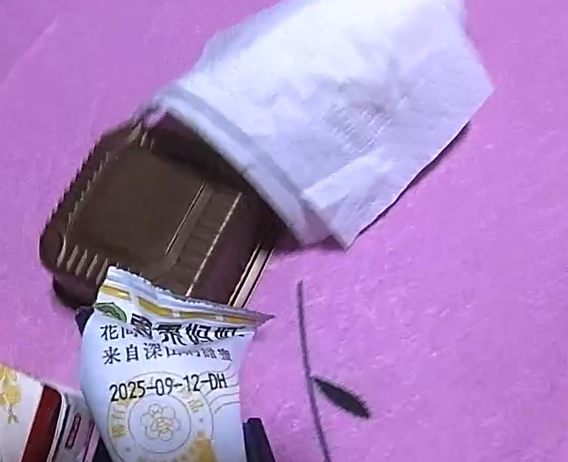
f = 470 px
lens-to-surface at (475,104) distance (centimeters): 16.5
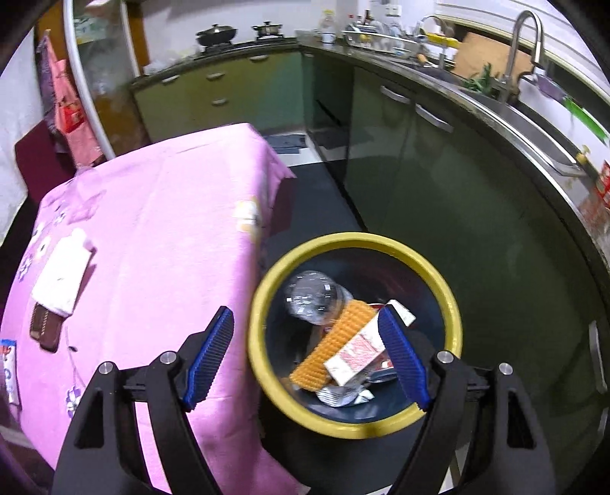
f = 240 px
lens-to-surface at (132,132) distance (centimeters): 119.1
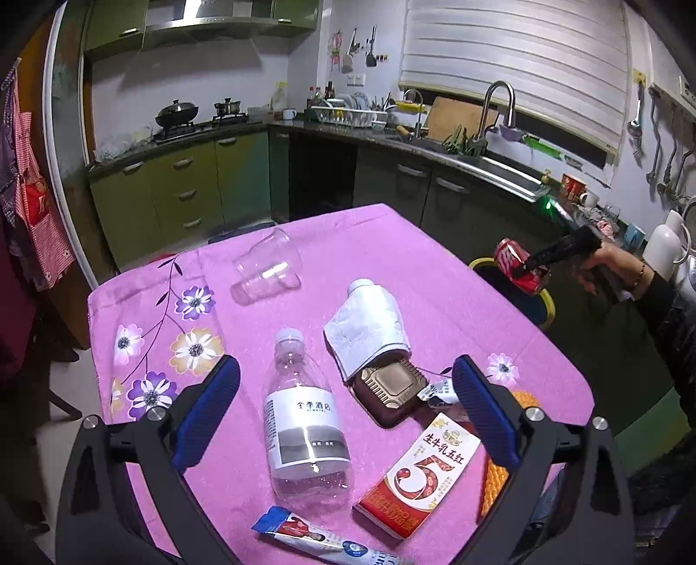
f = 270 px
lens-to-surface at (255,333) distance (centimeters): 31.6
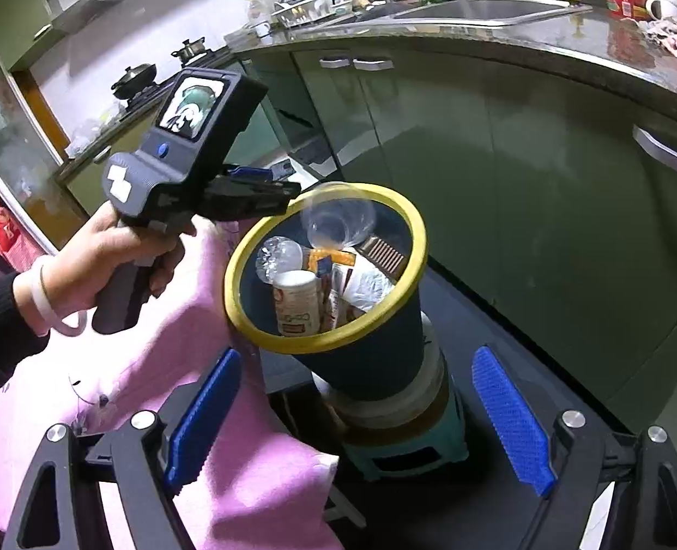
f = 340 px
lens-to-surface at (478,457) distance (centimeters): 71.2
